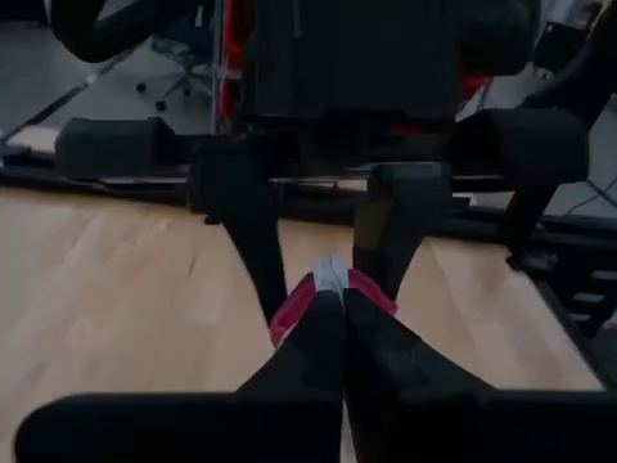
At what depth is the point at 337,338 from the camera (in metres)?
0.075

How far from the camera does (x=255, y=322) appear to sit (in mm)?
407

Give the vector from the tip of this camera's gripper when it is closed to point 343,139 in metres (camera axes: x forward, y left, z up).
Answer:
(0.033, -0.004, 0.051)

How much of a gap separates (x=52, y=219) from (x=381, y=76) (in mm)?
505

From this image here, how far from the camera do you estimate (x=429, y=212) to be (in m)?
0.153

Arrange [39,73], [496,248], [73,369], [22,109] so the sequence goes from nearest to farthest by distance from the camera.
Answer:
[73,369] → [496,248] → [22,109] → [39,73]

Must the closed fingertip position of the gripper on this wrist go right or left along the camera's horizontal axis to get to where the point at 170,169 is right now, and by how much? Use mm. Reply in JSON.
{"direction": "left", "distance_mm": 55}

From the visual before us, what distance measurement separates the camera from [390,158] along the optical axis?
0.509 feet

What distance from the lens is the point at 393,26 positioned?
0.093m

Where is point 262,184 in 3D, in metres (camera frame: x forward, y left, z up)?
(0.145, 0.016, 0.016)

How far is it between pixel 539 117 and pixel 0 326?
42.7cm

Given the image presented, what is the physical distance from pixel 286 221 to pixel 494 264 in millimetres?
284

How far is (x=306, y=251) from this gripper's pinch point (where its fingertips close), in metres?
0.404

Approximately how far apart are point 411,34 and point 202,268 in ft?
1.310

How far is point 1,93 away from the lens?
264.7cm

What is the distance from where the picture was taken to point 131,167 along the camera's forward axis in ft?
0.447

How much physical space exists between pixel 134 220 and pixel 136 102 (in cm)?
271.5

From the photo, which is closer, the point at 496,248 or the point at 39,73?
the point at 496,248

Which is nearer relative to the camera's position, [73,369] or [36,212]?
[73,369]

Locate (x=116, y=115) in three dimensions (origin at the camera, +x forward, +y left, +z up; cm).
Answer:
(264.6, 123.6, 74.7)

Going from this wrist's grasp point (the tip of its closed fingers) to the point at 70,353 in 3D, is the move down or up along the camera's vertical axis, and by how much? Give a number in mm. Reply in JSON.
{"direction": "down", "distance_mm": 83}

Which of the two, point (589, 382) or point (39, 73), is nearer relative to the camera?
point (589, 382)

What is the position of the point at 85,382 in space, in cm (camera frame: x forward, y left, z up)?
(32.6, 17.9, -12.1)

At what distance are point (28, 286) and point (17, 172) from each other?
20.6 cm

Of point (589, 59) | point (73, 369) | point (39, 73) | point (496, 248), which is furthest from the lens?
point (39, 73)

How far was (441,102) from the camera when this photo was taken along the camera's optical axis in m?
0.097

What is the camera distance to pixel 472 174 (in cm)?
16.2
